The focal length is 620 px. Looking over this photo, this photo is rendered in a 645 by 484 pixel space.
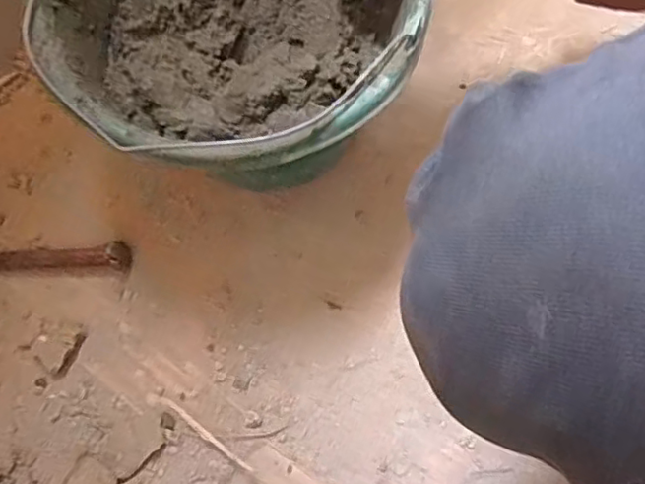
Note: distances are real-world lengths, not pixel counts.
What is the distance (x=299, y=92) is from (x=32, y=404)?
337mm

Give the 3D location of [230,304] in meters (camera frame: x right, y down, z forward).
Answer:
(-0.078, 0.055, 0.550)

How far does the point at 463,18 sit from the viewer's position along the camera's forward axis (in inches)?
24.51

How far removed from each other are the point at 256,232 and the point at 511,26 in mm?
325

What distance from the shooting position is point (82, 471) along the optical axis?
0.498 metres

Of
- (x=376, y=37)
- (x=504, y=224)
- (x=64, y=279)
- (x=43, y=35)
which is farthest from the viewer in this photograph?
(x=64, y=279)

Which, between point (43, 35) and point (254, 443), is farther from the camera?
point (254, 443)

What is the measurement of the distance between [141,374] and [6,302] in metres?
0.137

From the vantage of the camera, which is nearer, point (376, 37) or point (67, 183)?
point (376, 37)

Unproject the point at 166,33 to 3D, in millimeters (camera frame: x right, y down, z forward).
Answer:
(-117, -159, 503)

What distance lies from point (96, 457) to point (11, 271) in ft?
0.597

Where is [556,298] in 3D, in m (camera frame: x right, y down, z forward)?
(0.054, 0.013, 0.138)

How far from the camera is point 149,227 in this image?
58.0 centimetres

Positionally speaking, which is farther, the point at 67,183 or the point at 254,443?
the point at 67,183

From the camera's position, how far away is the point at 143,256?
572 mm

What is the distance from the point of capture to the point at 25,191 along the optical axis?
1.970 ft

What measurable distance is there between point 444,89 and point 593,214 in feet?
1.625

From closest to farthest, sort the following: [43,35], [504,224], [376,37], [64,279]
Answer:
[504,224] → [43,35] → [376,37] → [64,279]

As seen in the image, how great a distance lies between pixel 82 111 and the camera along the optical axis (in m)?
0.412

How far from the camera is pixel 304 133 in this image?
0.396 m

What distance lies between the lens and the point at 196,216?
58.3 cm

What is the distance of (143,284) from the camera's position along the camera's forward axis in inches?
22.17

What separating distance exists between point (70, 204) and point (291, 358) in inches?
9.86
